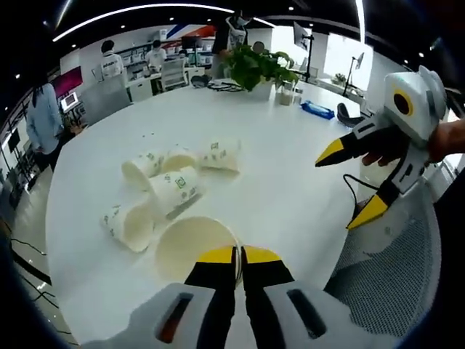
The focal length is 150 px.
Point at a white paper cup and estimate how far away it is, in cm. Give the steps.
Location: (220, 155)
Edges: (201, 152), (237, 155)
Span in the image = √((237 - 201)² + (155 - 152)²) = 36 px
Real span ≈ 7.4 cm
Distance = focal length × real span / span in the image = 150 × 7.4 / 36 = 30.8 cm
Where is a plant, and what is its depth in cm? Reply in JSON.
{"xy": [252, 68], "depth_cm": 58.1}
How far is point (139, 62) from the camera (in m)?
2.83
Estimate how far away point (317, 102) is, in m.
0.87
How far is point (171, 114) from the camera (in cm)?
57.7
